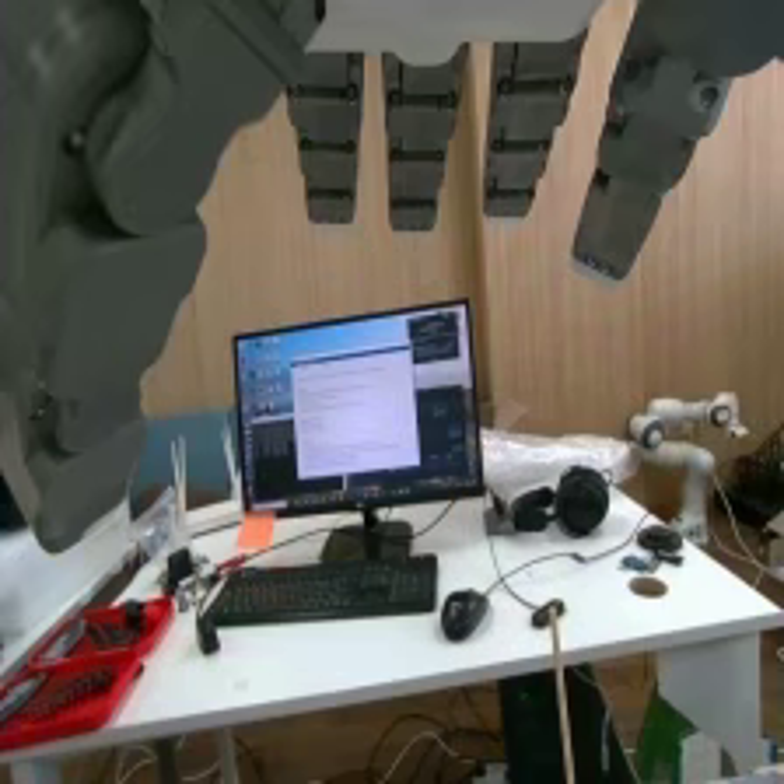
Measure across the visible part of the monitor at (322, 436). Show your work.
Real span ~ 53.6 cm
Edge pixels: (239, 444), (476, 422)
Span in the image = sqrt((476 - 239)**2 + (444 - 422)**2) = 238 px
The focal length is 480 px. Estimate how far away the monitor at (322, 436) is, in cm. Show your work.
Distance = focal length * real span / span in the image = 480 * 53.6 / 238 = 108.1 cm
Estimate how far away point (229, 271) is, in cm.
278.4
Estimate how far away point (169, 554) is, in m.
1.080
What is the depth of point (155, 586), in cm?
105.6
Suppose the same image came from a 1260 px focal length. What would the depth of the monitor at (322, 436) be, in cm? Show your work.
Distance = focal length * real span / span in the image = 1260 * 53.6 / 238 = 283.8 cm
